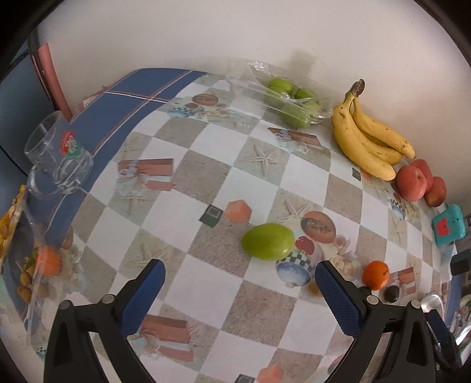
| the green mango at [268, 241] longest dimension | 0.055 m |
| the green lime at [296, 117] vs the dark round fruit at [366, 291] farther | the green lime |
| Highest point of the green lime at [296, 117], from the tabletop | 0.045 m |
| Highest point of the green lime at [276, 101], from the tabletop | 0.053 m |
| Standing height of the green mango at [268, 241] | 0.034 m |
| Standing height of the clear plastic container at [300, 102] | 0.053 m |
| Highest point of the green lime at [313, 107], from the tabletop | 0.049 m |
